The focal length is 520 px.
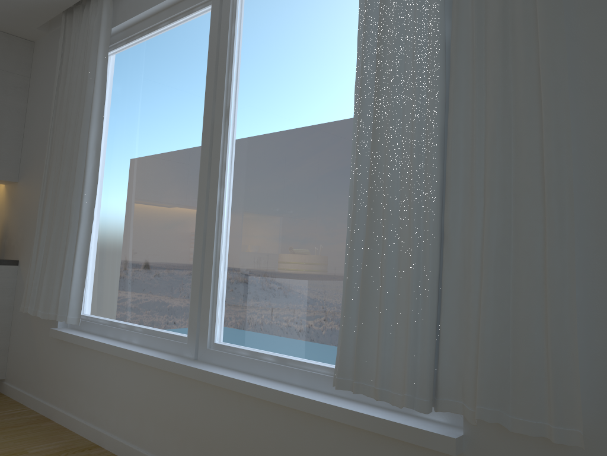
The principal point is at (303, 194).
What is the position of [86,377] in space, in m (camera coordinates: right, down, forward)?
(-1.25, 1.05, 3.03)

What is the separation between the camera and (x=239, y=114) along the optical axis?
101 inches

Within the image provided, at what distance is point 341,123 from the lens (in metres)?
2.12

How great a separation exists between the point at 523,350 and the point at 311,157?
114 centimetres

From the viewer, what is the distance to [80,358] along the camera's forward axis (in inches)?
122

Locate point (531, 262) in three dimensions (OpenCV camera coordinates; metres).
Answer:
(0.61, 0.18, 1.41)

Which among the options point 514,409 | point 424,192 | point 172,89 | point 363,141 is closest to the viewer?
point 514,409

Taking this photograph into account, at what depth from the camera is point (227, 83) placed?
2624mm

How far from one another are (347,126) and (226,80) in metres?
0.82

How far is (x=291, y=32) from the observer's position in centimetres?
238

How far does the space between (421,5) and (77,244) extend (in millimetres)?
2410

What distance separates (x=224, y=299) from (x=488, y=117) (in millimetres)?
1486

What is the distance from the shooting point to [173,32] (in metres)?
3.05

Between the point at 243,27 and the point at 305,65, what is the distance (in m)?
0.52

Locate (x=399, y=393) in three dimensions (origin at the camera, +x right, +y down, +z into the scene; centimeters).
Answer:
(28, 59, 155)

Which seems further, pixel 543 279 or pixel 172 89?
pixel 172 89

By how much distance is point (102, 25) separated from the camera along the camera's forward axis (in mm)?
3335

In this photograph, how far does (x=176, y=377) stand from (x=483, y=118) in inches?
71.7

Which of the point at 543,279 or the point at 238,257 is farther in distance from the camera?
the point at 238,257

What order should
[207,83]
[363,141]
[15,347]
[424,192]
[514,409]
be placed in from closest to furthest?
[514,409], [424,192], [363,141], [207,83], [15,347]

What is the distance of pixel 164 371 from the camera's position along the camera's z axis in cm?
254

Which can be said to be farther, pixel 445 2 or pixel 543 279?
pixel 445 2

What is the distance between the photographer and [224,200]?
2.54 meters
